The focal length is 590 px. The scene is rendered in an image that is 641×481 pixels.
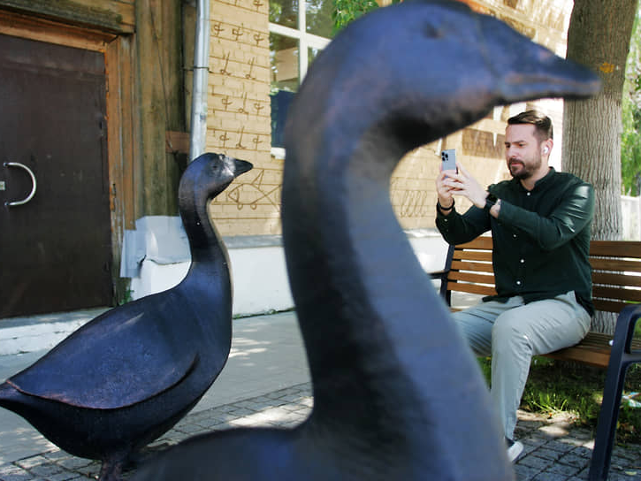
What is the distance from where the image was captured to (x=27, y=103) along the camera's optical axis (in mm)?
5426

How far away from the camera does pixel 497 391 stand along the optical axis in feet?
9.42

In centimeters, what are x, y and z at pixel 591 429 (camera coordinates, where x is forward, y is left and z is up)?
(343, -156, -109)

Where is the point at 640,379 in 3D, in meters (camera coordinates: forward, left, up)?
(4.22, -2.27, -0.99)

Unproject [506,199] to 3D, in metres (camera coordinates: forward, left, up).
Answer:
(3.47, -1.09, 0.24)

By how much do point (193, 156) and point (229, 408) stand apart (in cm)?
310

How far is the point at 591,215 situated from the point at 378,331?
262 cm

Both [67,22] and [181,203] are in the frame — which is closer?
[181,203]

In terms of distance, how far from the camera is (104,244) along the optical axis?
604cm

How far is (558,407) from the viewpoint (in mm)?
3755

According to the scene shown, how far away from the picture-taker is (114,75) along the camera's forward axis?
6.01 metres

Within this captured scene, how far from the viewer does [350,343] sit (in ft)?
2.94

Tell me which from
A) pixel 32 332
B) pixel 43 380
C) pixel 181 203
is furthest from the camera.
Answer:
pixel 32 332

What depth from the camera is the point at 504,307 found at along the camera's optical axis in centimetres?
329

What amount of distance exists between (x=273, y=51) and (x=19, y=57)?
313 centimetres

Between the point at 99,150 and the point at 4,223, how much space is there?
1.18 metres

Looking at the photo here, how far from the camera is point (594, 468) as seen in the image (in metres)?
2.70

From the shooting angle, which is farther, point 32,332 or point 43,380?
point 32,332

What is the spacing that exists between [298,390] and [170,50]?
3932 millimetres

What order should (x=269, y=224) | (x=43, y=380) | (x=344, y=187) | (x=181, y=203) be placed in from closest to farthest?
(x=344, y=187) < (x=43, y=380) < (x=181, y=203) < (x=269, y=224)

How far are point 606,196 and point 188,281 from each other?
134 inches

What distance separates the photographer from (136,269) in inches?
238

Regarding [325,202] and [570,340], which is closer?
[325,202]
